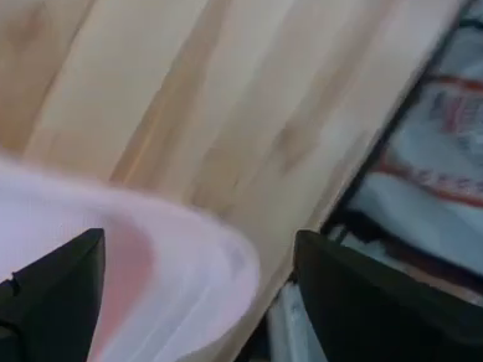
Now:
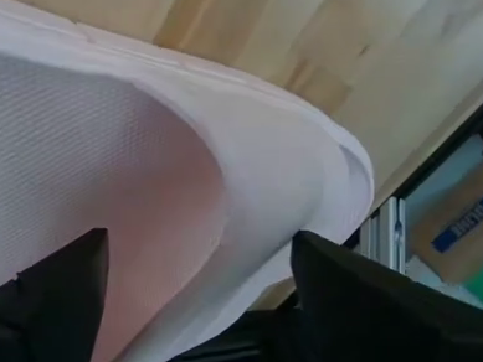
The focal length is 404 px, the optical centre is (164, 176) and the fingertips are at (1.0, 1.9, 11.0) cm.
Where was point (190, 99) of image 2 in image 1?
[139, 214]
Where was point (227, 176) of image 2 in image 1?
[157, 259]
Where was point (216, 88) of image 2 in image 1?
[153, 206]
